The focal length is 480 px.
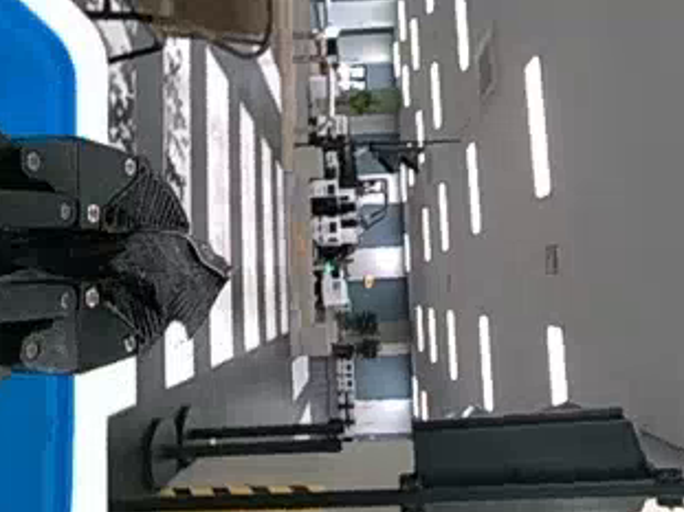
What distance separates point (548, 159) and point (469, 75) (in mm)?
2698

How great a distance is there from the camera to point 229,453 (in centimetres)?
218.0

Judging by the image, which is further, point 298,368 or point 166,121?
point 298,368

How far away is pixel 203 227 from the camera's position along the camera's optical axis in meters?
3.12

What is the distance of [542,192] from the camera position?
162.05 inches

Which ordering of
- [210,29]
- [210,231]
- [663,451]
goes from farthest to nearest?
[210,231], [663,451], [210,29]

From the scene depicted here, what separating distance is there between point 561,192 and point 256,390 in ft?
9.93

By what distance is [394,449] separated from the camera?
2.52 metres

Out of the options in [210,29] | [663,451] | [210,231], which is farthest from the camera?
[210,231]

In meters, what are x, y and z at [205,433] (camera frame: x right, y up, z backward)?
(-0.715, -0.935, -2.482)

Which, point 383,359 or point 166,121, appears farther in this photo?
point 383,359

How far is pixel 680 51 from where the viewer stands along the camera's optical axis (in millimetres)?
2346

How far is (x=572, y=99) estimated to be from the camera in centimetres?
347.2

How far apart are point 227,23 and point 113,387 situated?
1.42m

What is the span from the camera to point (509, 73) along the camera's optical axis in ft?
15.66

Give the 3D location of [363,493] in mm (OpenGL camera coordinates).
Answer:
(65, -714, -1425)

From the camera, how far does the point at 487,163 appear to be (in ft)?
18.56

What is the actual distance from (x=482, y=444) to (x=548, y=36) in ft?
11.62

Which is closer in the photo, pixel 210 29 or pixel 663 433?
pixel 210 29

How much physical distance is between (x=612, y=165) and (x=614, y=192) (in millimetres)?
168

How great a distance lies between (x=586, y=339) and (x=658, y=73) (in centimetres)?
183.8

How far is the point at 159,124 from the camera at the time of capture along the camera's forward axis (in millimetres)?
2488

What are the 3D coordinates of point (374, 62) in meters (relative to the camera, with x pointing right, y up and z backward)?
(0.688, 4.071, -9.962)
